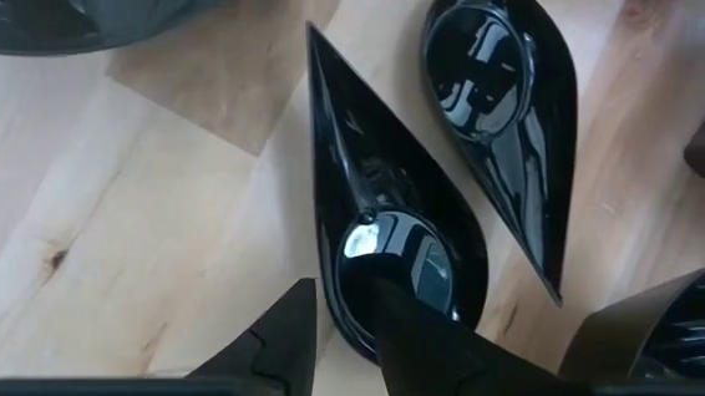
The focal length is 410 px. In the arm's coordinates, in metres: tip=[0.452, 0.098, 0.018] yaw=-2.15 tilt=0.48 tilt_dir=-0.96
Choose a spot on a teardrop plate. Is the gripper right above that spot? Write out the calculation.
Teardrop plate: pixel (399, 254)
Where the gripper would land: (345, 293)
Error right in the image ~ 0.015 m
Error up in the image ~ 0.011 m
Image right, in the arm's axes = (cos(yaw), sin(yaw)) = (cos(-2.15), sin(-2.15)) = (-0.547, -0.837)
Image up, in the arm's axes = (-sin(yaw), cos(yaw)) = (0.837, -0.547)
Move = error right * image right + error up * image up = 0.015 * (-0.547, -0.837) + 0.011 * (0.837, -0.547) = (0.001, -0.019) m
New position = tip + move = (0.452, 0.098) + (0.001, -0.019) = (0.453, 0.079) m
Length of the move = sqrt(0.001**2 + (-0.019)**2) = 0.019 m
Lined up (within 0.02 m)? 0.019 < 0.02, so yes
